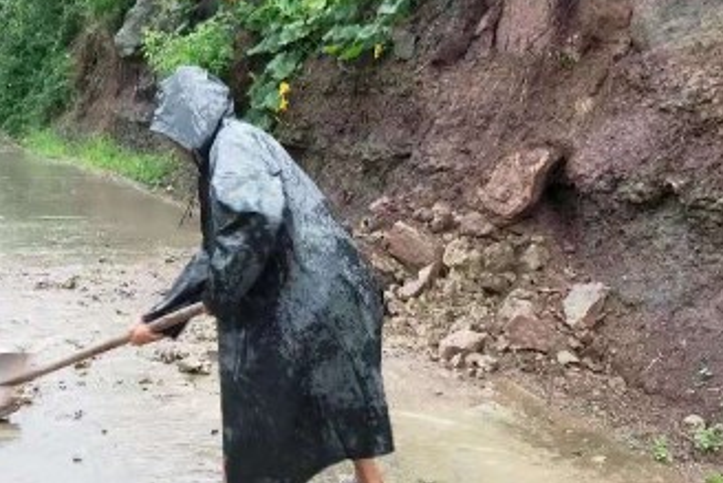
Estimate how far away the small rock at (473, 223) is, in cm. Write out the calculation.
Edge pixels: (457, 224), (495, 224)
True size ≈ 21.6 cm
Apparent size = 495 - 457 = 38 px
Focal length ≈ 1040 px
Distance from the camera = focal length × true size / apparent size = 1040 × 21.6 / 38 = 591.2 cm
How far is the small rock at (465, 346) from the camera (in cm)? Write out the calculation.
Edge pixels: (438, 350), (486, 335)
True size ≈ 25.4 cm
Apparent size = √((486 - 438)² + (350 - 335)²) = 50 px
Distance from the camera = focal length × true size / apparent size = 1040 × 25.4 / 50 = 528.3 cm
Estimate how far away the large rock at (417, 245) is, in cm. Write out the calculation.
Edge pixels: (385, 246), (442, 246)
True size ≈ 33.0 cm
Apparent size = 442 - 385 = 57 px
Distance from the camera = focal length × true size / apparent size = 1040 × 33.0 / 57 = 602.1 cm
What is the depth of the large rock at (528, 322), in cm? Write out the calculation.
Edge pixels: (503, 336), (564, 336)
True size ≈ 30.1 cm
Apparent size = 564 - 503 = 61 px
Distance from the camera = focal length × true size / apparent size = 1040 × 30.1 / 61 = 513.2 cm
